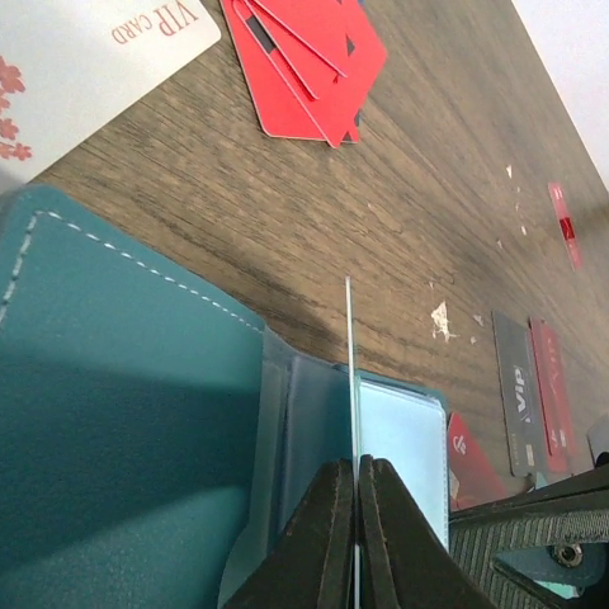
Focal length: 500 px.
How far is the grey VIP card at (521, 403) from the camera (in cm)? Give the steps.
Actual size ≈ 8.3 cm
Opposite edges: (512, 320), (530, 472)
Size in the image = √((530 - 512)² + (472 - 320)²) = 153 px
Depth = focal length × actual size / size in the image = 500 × 8.3 / 153 = 27.1 cm
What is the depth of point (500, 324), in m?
0.271
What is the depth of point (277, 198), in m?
0.145
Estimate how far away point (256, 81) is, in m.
0.147
